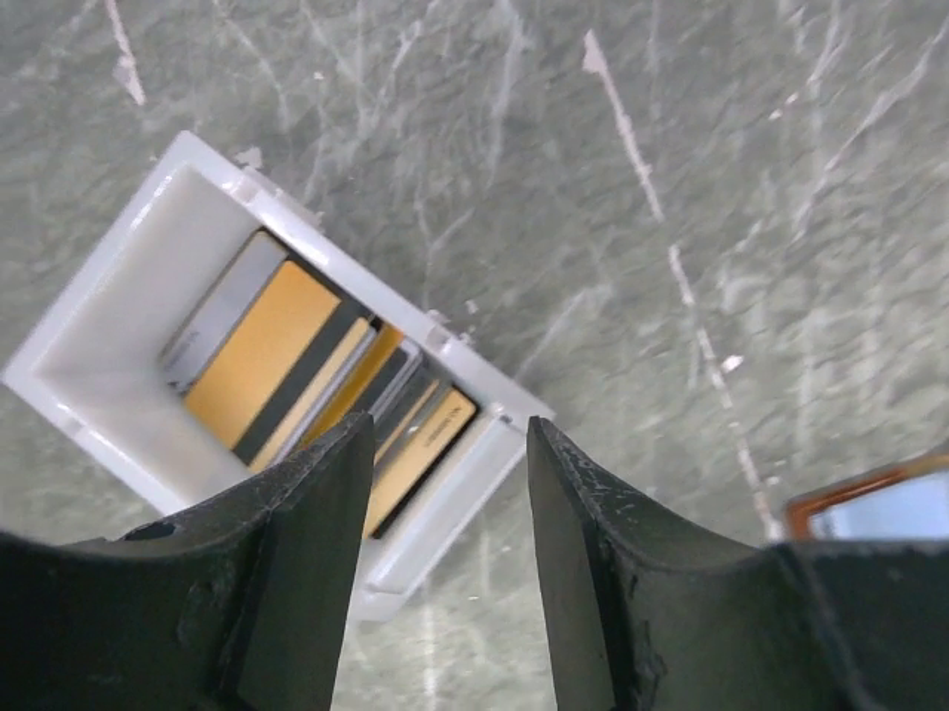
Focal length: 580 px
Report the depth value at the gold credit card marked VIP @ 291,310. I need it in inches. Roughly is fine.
10
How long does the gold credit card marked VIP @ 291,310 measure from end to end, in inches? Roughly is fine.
3
